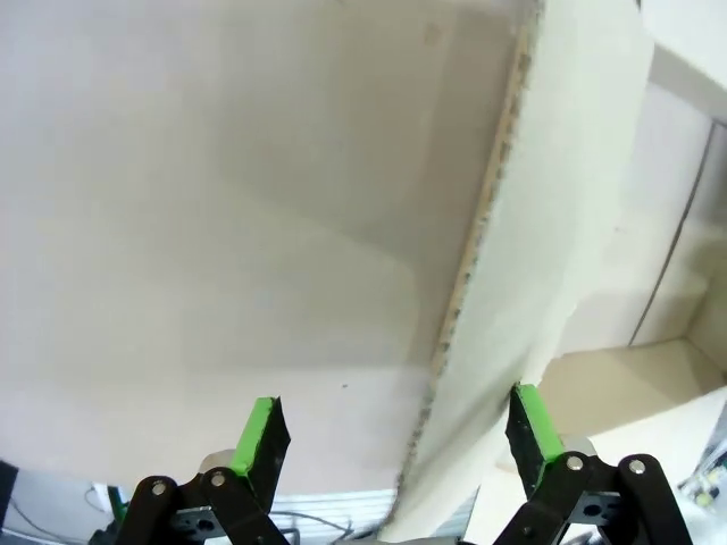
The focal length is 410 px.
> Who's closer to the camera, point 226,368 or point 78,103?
Point 78,103 is in front.
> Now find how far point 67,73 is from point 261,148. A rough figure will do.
About 5 in apart.
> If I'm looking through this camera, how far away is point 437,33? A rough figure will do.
8 in, roughly.
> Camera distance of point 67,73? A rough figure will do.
Roughly 7 in from the viewpoint.
